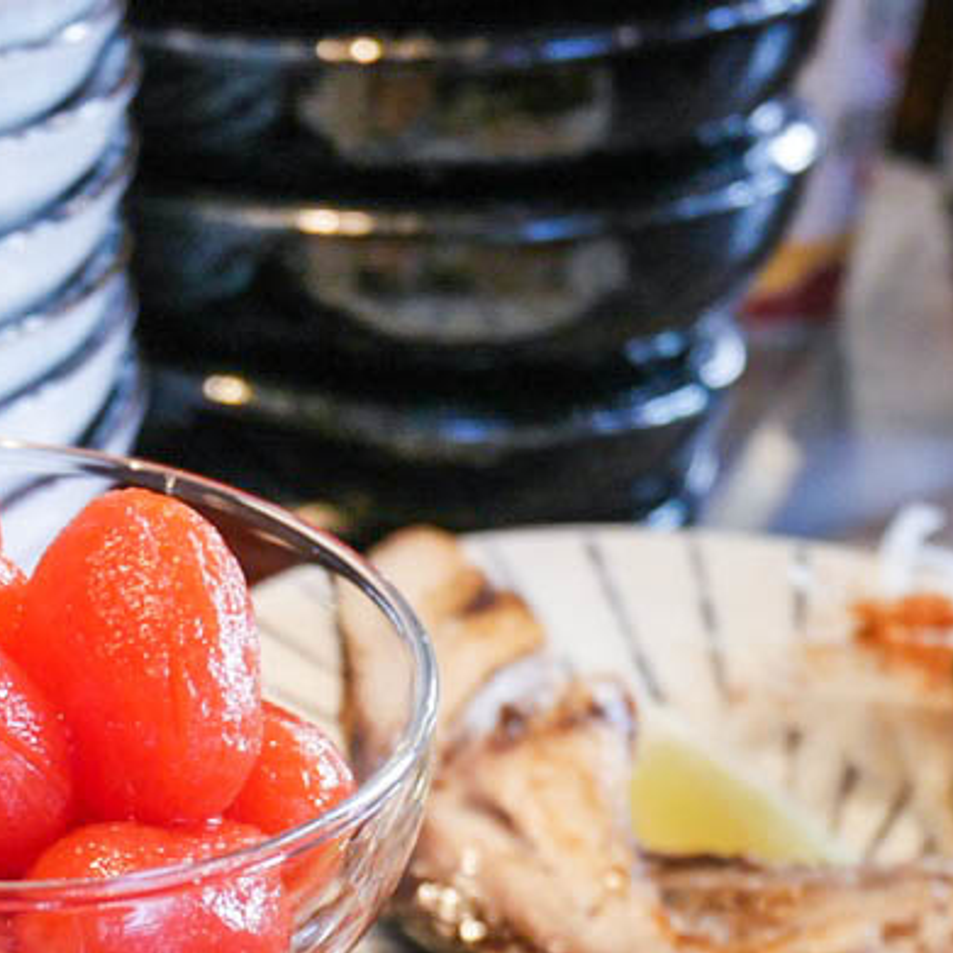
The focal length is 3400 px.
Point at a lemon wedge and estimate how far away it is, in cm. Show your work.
Pixel: (715, 805)
Edges: (634, 764), (844, 859)
Apparent size = √((844 − 634)² + (859 − 764)²) = 230 px
Actual size ≈ 3.2 cm
Distance from the camera = focal length × actual size / apparent size = 3400 × 3.2 / 230 = 47.3 cm
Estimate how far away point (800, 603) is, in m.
0.519
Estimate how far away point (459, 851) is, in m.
0.425
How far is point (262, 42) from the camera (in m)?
0.479
